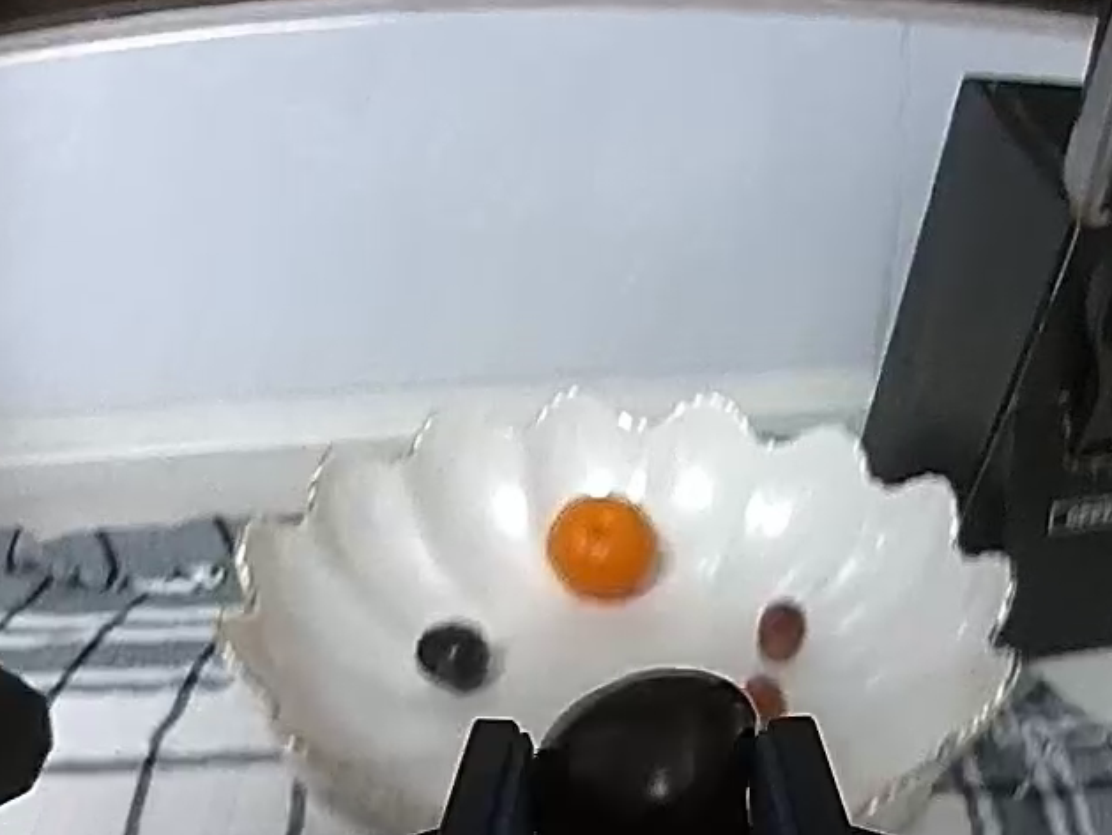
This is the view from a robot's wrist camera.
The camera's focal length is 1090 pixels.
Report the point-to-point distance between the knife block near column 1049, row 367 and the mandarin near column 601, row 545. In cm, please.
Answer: roughly 19.5 cm
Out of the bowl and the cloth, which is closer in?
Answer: the cloth
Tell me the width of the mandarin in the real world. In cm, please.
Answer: roughly 5.0 cm
